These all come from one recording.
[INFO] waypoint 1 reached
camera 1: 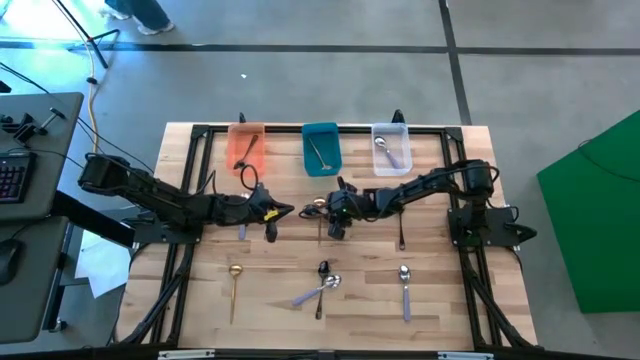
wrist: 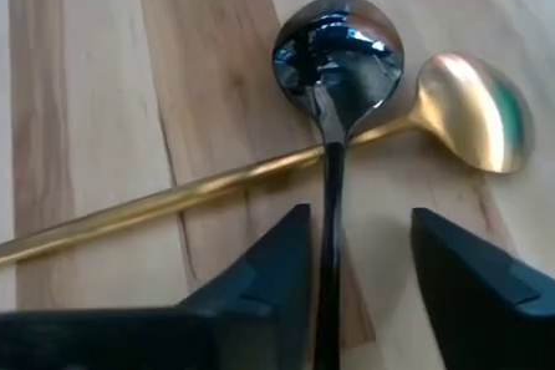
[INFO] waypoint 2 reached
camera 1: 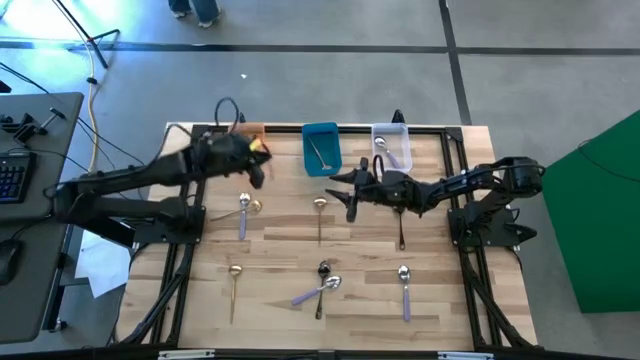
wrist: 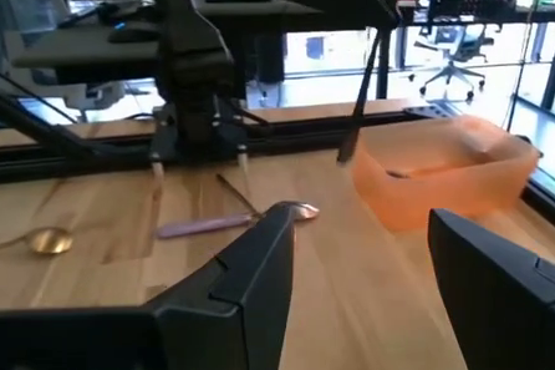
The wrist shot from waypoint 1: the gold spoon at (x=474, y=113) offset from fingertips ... 3.0 cm right, 2.6 cm up and 1.7 cm forward
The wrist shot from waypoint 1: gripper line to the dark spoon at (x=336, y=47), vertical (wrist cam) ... 4.3 cm up
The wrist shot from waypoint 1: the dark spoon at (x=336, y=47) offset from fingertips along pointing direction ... 2.3 cm
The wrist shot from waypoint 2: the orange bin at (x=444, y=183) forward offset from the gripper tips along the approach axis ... 28.1 cm
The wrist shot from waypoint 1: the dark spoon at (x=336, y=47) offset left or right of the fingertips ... 1.0 cm left
